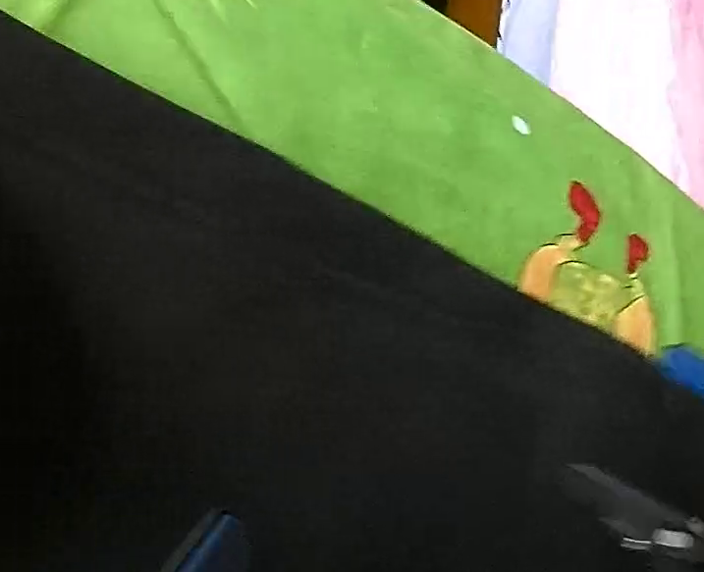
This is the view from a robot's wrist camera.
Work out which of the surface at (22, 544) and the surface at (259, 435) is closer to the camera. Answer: The surface at (22, 544).
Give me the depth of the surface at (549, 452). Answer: About 226 millimeters.
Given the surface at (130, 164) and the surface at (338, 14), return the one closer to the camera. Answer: The surface at (130, 164).
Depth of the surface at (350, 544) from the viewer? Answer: About 177 millimeters.
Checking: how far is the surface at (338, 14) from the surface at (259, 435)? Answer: About 163 millimeters.
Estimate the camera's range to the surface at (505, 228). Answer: About 250 millimeters.
